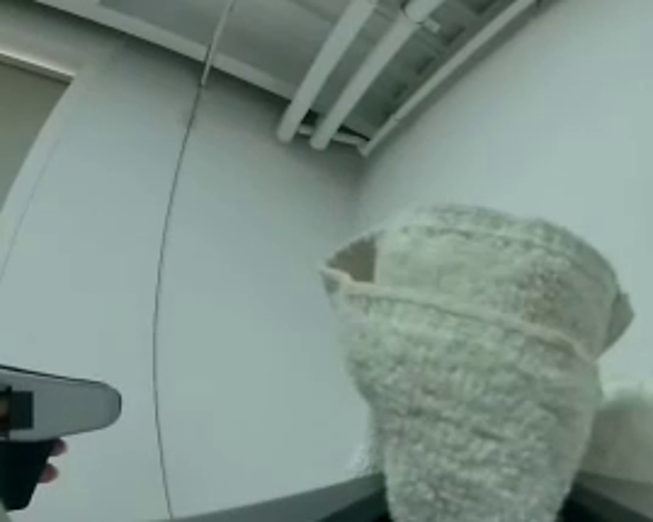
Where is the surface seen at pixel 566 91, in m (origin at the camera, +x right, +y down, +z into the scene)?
(0.662, -0.531, 0.869)

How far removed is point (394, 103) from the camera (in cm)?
219.7

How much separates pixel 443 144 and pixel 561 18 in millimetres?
678

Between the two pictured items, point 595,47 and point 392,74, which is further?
point 392,74

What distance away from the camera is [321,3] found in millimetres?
1724

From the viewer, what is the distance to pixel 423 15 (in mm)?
1259

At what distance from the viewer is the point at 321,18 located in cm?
179.5

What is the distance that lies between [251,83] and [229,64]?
0.283 meters

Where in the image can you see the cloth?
(477,477)

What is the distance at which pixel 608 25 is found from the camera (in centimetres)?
75.9

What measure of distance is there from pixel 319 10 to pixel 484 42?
92.0cm

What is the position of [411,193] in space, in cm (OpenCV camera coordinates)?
(36.2, -30.7, 160.6)

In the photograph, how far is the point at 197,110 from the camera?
6.724ft

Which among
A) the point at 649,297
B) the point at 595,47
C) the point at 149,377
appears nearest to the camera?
the point at 649,297

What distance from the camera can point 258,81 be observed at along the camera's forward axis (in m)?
2.027

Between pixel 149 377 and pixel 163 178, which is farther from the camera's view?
pixel 163 178

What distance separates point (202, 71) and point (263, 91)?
36.8cm

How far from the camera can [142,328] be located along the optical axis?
5.368 feet
